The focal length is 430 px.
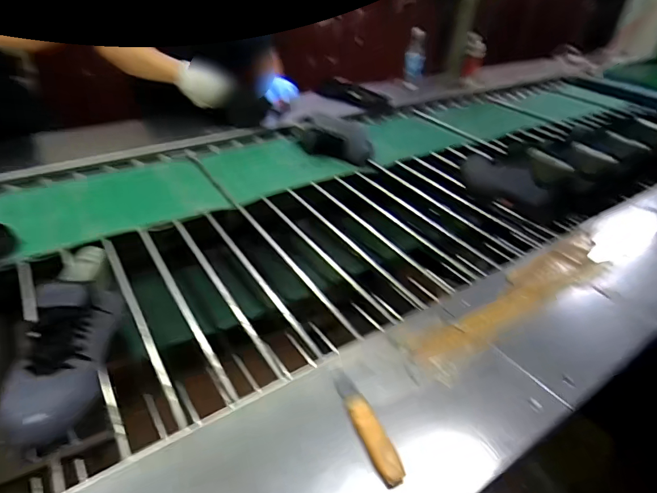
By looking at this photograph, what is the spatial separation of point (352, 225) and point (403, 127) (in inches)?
22.49

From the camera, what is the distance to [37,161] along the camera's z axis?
1.412 metres

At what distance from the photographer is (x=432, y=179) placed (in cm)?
114.8

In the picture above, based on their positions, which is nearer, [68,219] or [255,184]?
[68,219]

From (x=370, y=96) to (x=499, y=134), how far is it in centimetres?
48.9

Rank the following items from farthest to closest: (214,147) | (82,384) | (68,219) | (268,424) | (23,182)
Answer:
(214,147), (23,182), (68,219), (82,384), (268,424)

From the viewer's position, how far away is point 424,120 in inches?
62.01

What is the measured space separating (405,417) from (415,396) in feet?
0.115

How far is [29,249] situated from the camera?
0.820 m

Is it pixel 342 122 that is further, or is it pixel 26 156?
pixel 26 156

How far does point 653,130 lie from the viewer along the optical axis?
135.9 cm

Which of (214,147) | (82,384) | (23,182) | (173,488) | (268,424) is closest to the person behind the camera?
(173,488)

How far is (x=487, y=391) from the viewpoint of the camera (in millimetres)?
576

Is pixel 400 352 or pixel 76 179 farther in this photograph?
pixel 76 179

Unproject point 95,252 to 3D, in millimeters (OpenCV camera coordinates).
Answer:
(-345, 9, 641)

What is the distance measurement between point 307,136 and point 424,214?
41.0 cm

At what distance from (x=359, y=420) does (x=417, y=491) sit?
0.096 m

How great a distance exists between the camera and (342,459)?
487 millimetres

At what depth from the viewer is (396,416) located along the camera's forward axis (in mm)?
530

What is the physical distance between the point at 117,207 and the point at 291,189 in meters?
0.392

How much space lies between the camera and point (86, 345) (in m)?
0.562

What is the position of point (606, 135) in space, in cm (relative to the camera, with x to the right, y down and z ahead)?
(77.1, -30.8, 120.4)

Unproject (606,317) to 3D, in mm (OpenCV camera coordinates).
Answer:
(474, 120, 739)
